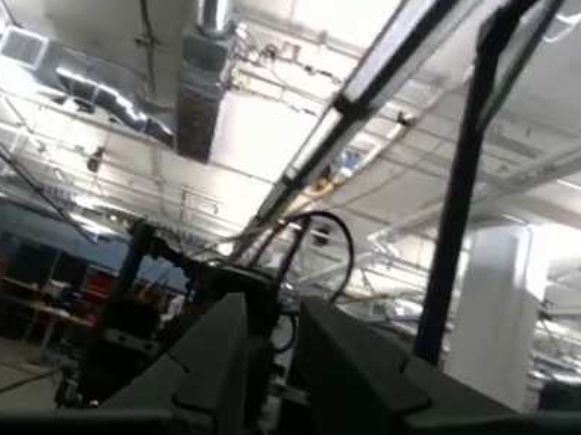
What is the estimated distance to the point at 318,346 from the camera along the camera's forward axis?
0.088m

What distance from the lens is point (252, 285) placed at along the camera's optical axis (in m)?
0.354

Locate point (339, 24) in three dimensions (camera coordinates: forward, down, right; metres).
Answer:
(2.441, -0.963, 0.234)

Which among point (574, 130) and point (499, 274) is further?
point (499, 274)

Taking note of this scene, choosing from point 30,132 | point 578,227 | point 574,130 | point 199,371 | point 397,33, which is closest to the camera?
point 199,371

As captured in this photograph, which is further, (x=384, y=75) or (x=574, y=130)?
(x=574, y=130)

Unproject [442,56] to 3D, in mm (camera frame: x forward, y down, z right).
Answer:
(2451, -787, 732)

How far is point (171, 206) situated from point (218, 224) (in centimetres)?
54.8

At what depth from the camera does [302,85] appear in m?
2.929

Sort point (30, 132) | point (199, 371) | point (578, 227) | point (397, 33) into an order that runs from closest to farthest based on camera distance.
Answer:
1. point (199, 371)
2. point (397, 33)
3. point (578, 227)
4. point (30, 132)

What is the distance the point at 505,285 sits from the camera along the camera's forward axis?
3.305 m

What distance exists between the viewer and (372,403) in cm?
6.5

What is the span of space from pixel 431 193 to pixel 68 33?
8.908ft

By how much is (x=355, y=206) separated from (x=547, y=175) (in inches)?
64.45

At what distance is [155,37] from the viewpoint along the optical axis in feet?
9.365

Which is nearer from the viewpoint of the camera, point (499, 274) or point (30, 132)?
point (499, 274)

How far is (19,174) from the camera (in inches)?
178.39

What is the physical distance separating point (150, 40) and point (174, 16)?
1.020 feet

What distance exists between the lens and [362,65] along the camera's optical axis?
6.341 ft

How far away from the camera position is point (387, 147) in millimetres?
3146

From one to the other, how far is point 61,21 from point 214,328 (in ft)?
11.187

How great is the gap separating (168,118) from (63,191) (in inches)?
80.90

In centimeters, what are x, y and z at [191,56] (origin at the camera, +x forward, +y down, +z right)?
(255.2, -87.1, -53.6)
